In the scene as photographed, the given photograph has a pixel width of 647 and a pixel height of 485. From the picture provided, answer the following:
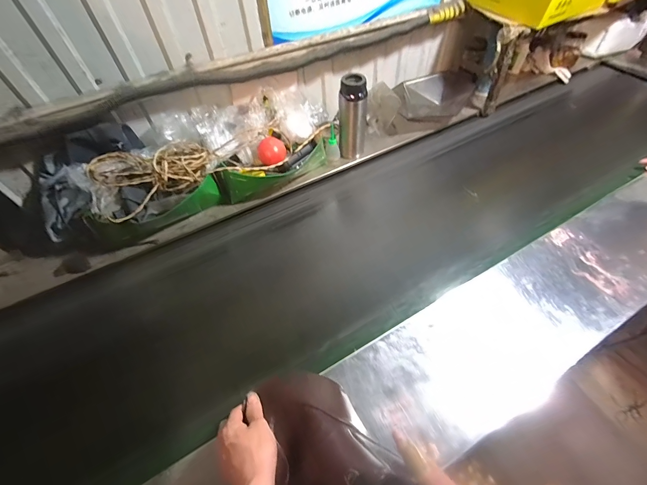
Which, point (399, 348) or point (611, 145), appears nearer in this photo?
point (399, 348)

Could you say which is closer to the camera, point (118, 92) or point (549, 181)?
point (118, 92)

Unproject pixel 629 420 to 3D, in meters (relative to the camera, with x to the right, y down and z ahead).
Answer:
(1.154, 0.673, 1.159)

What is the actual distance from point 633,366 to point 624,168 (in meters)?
0.83

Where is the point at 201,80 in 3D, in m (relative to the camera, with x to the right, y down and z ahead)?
(-0.295, -0.391, 0.741)

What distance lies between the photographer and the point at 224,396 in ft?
1.93

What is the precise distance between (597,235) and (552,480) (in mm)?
1083

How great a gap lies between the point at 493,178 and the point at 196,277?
1.06m

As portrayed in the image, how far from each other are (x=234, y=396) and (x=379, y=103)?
915 mm

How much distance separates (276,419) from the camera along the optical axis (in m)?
0.47

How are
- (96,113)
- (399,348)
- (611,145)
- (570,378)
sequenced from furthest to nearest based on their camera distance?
(570,378) > (611,145) > (96,113) > (399,348)

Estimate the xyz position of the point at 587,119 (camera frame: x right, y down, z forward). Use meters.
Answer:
(0.927, -0.430, 1.078)

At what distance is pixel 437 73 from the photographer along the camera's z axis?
45.20 inches

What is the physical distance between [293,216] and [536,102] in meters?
1.03

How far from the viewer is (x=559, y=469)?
121.9 centimetres

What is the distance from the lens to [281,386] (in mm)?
499

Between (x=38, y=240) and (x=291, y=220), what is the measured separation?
639 millimetres

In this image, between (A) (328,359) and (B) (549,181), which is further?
(B) (549,181)

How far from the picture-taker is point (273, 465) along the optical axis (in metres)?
0.40

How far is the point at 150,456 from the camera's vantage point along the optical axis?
19.80 inches

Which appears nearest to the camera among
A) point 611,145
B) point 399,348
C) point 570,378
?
point 399,348

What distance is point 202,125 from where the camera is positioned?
31.00 inches

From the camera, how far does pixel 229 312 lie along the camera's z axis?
0.66m
